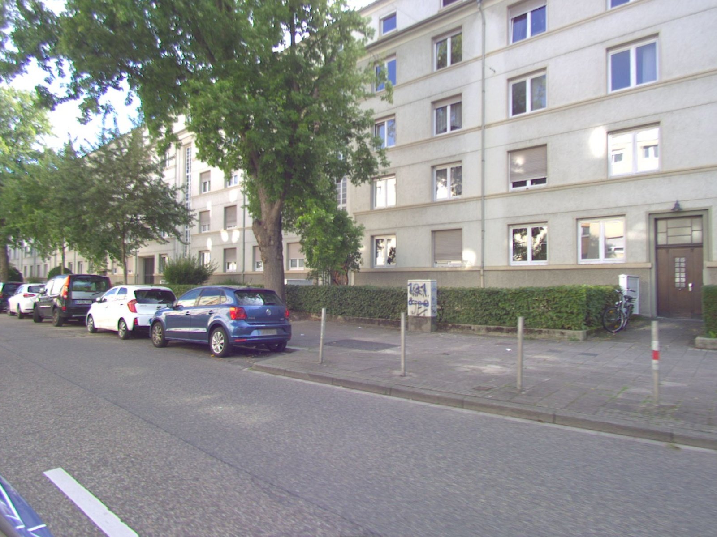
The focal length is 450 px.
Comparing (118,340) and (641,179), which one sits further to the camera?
(641,179)

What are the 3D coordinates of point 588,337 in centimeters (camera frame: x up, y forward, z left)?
(-148, 989, -507)

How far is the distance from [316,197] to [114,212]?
40.4ft

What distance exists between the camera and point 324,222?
14.9 meters

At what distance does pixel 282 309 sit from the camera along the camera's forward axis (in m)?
9.49

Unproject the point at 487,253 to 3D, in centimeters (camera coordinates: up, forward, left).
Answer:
(65, 1911, -551)

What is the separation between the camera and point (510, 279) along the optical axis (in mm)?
18385

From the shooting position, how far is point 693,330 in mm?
11263

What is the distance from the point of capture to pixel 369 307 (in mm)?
13924

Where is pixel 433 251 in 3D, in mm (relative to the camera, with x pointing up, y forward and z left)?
(780, 21012, -3511)

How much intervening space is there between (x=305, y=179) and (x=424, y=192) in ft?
26.0

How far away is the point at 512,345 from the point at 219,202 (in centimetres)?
2781

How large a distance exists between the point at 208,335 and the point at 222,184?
84.8 ft

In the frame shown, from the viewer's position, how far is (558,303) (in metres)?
10.2

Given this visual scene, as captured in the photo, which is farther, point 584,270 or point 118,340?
point 584,270

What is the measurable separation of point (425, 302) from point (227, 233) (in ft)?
76.1

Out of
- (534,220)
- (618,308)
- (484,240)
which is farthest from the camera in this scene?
(484,240)

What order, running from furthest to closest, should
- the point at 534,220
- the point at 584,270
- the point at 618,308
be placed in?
the point at 534,220
the point at 584,270
the point at 618,308

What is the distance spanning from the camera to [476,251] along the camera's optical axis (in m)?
19.4

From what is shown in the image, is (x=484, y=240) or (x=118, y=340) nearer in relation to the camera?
(x=118, y=340)

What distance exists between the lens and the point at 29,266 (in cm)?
6704

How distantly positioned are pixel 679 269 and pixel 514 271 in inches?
215

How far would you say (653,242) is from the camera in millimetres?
15263
